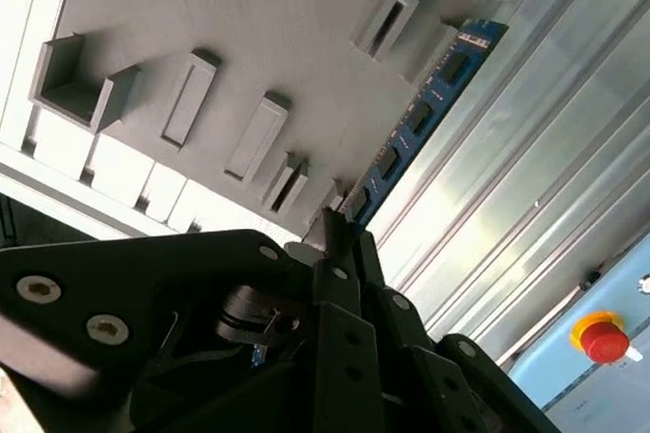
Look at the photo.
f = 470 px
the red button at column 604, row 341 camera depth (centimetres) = 32.5
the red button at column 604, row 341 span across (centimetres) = 3.0
